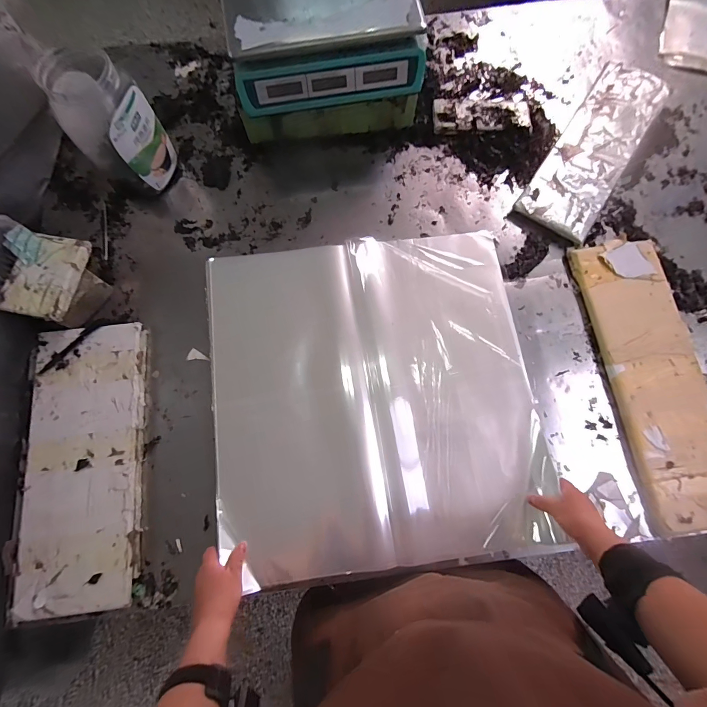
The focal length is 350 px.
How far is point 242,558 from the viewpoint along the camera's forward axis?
20.55 inches

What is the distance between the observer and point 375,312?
62.8 centimetres

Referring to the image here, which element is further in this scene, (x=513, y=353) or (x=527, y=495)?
(x=513, y=353)

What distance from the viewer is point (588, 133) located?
0.740 m

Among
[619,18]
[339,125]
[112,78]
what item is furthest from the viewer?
[619,18]

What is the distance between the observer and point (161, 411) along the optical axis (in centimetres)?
60.7

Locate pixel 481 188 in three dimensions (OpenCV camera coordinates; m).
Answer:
(0.268, -0.346, 0.730)

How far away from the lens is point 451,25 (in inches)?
32.61

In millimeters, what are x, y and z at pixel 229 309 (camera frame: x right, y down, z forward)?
(-223, -79, 624)

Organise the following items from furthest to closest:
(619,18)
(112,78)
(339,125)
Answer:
(619,18) > (339,125) > (112,78)

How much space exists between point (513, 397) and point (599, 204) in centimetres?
44.4

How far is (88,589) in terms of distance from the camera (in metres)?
0.526

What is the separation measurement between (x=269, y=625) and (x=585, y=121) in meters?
1.596

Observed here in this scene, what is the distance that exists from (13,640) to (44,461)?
1.003ft

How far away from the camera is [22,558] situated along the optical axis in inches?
21.01

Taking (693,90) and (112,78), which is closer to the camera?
(112,78)

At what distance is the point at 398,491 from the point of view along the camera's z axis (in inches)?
22.31

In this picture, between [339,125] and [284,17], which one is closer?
[284,17]

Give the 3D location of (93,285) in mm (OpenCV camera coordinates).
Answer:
(-466, -122, 622)

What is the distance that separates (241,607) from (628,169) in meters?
1.561

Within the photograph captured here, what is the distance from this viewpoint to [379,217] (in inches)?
27.75

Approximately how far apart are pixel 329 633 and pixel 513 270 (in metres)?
0.665

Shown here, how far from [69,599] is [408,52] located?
1.032 metres
